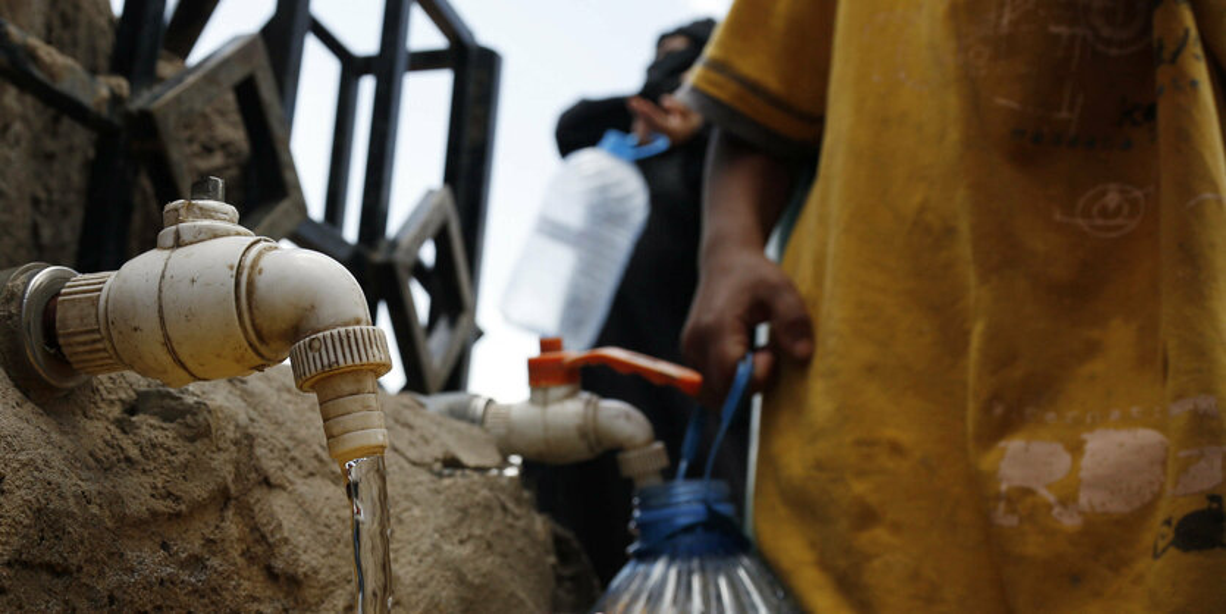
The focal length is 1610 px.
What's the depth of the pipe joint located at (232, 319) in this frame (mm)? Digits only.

586

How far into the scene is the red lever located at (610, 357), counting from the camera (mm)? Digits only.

823

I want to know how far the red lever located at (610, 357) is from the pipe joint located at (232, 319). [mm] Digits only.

274

